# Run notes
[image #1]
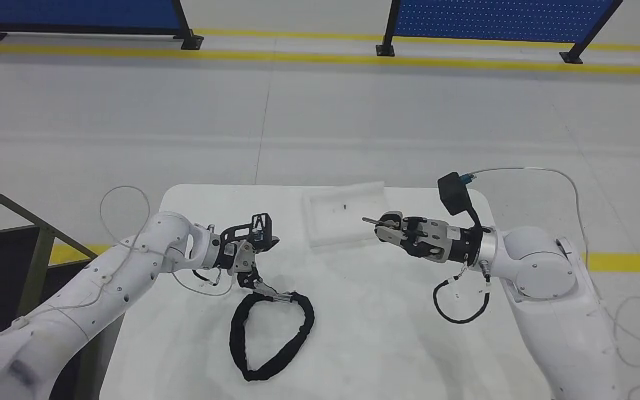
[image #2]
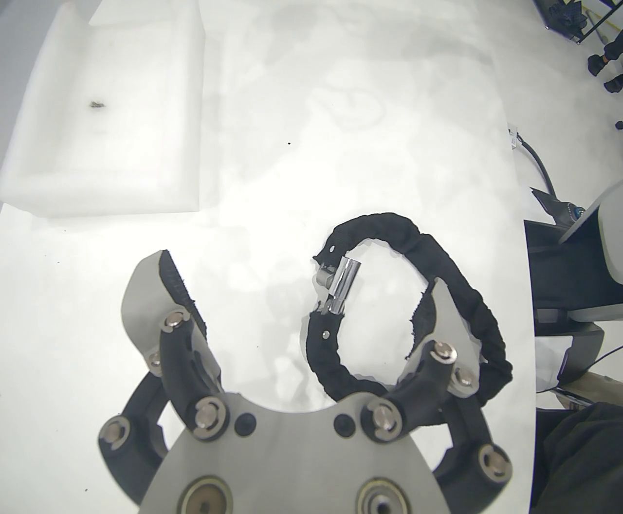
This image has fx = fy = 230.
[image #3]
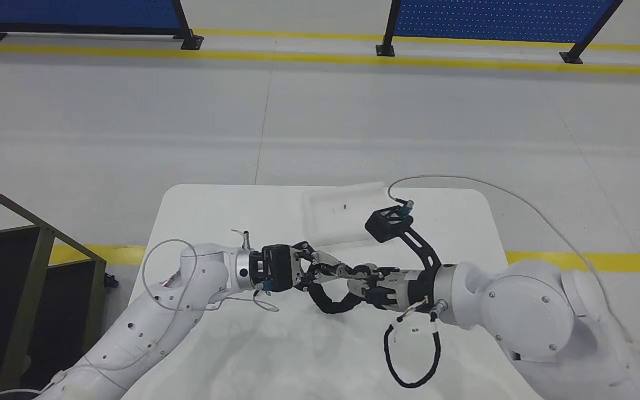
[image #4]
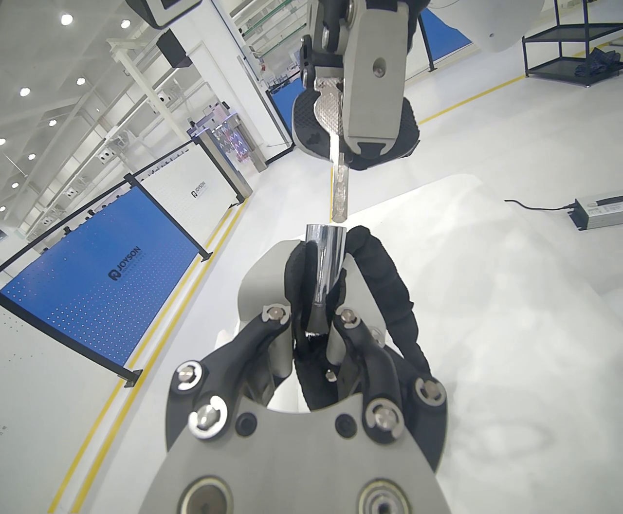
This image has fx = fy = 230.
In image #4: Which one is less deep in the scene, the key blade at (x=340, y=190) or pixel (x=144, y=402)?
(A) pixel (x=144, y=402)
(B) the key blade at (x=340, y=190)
B
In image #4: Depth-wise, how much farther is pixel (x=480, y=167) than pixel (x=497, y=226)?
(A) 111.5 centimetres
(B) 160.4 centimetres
A
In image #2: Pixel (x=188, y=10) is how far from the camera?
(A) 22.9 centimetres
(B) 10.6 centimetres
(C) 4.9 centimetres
A
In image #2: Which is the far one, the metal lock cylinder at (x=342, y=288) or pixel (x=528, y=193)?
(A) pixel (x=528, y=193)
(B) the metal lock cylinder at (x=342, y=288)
A
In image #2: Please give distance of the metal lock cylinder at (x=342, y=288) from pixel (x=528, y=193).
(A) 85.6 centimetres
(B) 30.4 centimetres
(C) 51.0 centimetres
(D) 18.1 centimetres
A
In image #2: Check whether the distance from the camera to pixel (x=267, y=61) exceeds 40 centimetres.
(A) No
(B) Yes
A
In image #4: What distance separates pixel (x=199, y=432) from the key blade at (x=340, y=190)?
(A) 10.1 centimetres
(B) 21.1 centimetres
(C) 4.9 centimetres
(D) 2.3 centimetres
A
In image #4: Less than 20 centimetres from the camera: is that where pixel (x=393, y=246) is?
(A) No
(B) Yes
A
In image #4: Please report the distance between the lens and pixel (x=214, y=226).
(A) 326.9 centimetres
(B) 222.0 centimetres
A
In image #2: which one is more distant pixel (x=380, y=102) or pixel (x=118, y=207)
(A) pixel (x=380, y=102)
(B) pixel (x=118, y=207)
A
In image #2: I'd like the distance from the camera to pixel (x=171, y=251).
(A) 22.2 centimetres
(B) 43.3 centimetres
A
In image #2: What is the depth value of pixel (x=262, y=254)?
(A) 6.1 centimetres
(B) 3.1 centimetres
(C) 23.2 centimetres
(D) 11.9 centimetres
C
